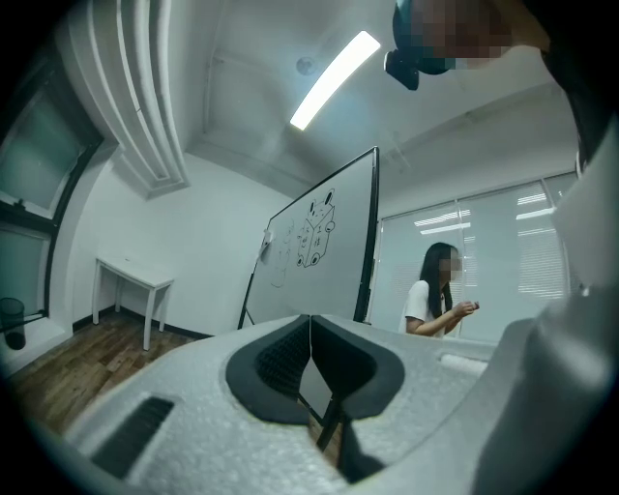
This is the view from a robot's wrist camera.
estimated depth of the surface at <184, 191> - 167 centimeters
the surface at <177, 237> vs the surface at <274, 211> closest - The surface at <177, 237>
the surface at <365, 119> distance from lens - 167 centimeters
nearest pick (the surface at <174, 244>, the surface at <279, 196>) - The surface at <174, 244>
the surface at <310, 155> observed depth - 262 centimeters
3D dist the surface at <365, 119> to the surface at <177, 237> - 315 centimeters
